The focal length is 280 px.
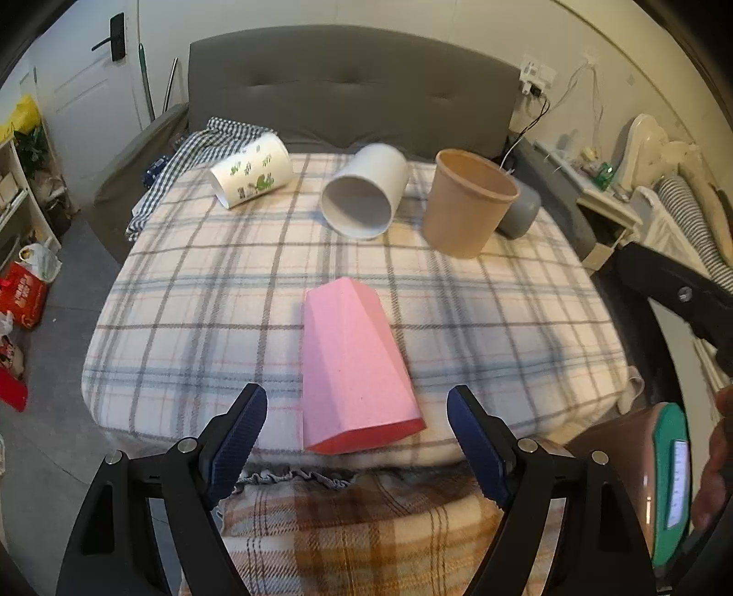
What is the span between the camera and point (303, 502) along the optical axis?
13.9 cm

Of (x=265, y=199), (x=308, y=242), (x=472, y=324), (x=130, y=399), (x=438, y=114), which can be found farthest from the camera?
(x=438, y=114)

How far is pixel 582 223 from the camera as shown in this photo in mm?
534

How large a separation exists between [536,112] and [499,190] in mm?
1044

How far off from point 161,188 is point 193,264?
22.55 inches

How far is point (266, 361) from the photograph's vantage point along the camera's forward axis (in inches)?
7.51

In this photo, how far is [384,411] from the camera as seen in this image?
0.120 meters

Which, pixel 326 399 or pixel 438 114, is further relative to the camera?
pixel 438 114

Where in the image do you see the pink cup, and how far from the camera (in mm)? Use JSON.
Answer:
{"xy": [352, 367], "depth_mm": 132}

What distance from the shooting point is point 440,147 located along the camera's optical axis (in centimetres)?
83.1

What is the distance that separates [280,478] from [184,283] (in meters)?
0.182

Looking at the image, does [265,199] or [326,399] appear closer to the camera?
[326,399]

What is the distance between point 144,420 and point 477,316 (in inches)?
11.16

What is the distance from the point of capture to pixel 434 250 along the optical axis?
0.907 ft

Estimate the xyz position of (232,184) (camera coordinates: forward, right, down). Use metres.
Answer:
(0.250, -0.128, -0.134)

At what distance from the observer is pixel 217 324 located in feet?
0.662

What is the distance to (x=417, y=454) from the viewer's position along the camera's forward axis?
167 mm

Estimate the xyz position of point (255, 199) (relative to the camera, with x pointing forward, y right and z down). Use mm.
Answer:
(296, -117, -134)
